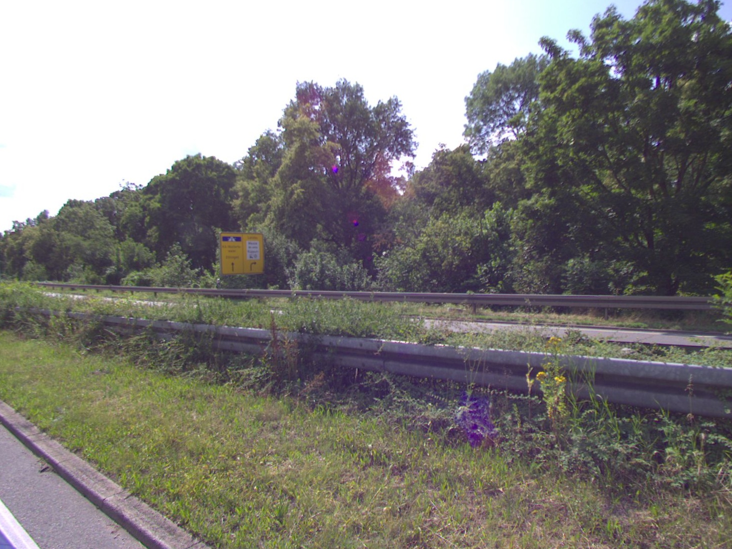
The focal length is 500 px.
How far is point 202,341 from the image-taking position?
21.2 feet

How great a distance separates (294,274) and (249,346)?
2250 centimetres

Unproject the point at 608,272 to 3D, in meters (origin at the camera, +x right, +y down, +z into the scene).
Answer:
(7.44, -0.08, 15.16)

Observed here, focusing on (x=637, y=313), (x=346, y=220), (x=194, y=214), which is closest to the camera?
(x=637, y=313)

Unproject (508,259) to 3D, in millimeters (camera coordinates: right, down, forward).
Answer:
(5717, -591, 19859)

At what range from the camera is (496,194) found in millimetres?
44392

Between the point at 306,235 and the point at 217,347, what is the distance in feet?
92.3

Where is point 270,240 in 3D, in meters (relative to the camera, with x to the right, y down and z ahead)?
(-5.59, -1.93, 29.30)

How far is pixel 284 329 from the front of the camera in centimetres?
484

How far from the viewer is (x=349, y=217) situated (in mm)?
36100

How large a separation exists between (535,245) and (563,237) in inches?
37.2

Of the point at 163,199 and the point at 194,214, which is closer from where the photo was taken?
the point at 194,214

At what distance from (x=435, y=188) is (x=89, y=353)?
39.2m

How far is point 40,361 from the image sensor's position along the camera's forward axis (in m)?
7.71

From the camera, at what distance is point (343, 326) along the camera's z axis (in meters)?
4.94

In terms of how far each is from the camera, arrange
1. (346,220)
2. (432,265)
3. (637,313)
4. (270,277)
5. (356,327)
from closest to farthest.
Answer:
(356,327) < (637,313) < (432,265) < (270,277) < (346,220)

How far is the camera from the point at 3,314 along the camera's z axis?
1285cm

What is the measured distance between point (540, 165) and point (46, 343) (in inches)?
555

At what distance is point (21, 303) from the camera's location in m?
12.1

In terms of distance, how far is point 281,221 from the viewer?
34199 mm

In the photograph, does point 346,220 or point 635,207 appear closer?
point 635,207

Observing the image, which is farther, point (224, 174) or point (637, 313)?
point (224, 174)

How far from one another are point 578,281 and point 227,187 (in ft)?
189
